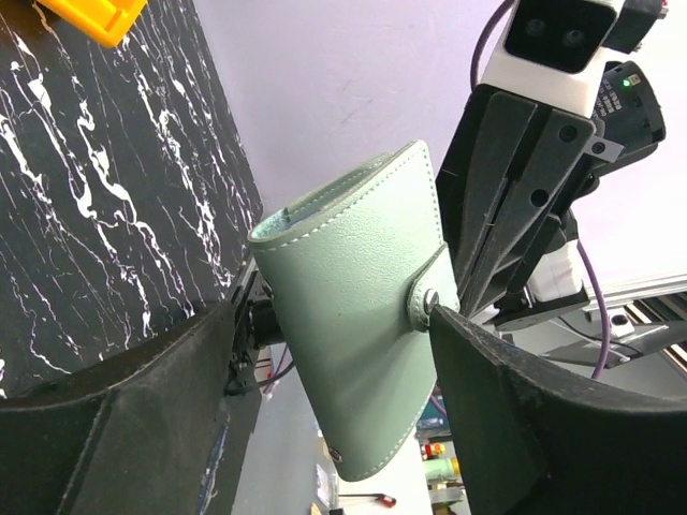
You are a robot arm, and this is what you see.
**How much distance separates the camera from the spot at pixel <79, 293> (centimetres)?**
Approx. 27.3cm

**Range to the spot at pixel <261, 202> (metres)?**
Approx. 0.778m

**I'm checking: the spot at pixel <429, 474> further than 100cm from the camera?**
Yep

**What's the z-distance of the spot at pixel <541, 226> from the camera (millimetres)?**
Approx. 228mm

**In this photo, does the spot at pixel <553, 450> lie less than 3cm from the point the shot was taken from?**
Nope

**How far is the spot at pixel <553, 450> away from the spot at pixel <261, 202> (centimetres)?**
Approx. 74.8cm

